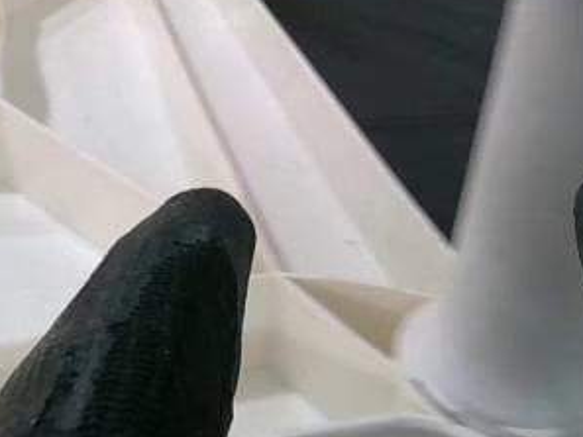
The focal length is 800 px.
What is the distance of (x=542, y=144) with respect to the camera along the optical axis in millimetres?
155

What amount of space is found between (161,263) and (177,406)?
0.050 feet

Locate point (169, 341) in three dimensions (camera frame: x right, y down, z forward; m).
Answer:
(-0.010, 0.011, 0.074)

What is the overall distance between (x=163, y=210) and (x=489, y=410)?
11.8 centimetres

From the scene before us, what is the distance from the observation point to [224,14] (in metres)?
0.45

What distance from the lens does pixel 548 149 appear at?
0.507 ft

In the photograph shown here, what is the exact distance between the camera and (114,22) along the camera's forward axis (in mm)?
425

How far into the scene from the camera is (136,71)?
37.6cm

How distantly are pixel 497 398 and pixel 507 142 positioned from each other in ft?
0.20

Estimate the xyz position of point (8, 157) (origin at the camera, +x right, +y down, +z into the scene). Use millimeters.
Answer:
(-100, -23, 296)

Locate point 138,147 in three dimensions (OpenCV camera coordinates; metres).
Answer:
(-0.059, -0.028, 0.319)

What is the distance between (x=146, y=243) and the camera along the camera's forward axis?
8.6 cm

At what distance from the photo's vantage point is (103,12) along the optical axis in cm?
43.4

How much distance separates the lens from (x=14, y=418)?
66 millimetres

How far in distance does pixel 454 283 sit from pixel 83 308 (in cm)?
12.7

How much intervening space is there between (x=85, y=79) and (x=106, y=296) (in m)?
0.31

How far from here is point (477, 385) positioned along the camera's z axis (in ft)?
0.61
